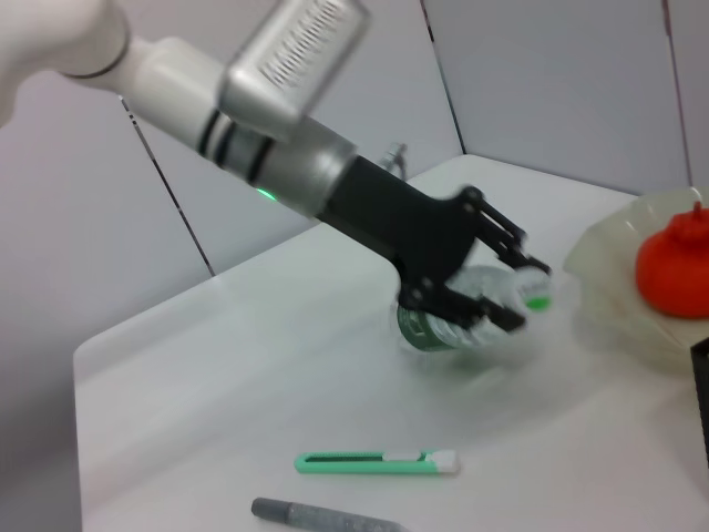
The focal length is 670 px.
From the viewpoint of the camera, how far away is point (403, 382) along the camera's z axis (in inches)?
21.54

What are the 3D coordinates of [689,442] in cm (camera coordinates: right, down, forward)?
(19.5, 10.4, 40.4)

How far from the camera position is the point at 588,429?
43.9 centimetres

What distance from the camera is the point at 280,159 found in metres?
0.399

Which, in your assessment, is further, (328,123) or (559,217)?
(328,123)

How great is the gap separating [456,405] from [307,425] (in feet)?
0.406

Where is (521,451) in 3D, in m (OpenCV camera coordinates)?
(0.104, 0.120, 0.441)

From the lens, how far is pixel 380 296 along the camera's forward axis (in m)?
0.689

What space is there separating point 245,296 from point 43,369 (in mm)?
280

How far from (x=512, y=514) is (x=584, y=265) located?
20.5 cm

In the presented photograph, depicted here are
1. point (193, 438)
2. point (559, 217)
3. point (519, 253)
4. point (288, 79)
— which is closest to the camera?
point (288, 79)

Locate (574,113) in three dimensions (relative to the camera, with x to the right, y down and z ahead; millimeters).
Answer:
(226, -164, 720)

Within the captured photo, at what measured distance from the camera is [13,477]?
0.878m

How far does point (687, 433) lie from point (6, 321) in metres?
0.743

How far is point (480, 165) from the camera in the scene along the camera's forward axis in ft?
3.016

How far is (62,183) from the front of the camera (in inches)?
31.22

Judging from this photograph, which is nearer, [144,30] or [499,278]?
[499,278]

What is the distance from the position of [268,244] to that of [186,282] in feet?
0.395

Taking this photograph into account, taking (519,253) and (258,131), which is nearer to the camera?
(258,131)

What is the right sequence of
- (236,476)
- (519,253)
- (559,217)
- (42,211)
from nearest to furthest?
(519,253) < (236,476) < (559,217) < (42,211)

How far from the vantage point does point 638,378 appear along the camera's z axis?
0.464 m

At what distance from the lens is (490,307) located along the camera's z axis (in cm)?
42.9

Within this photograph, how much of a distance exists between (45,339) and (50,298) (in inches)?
2.13
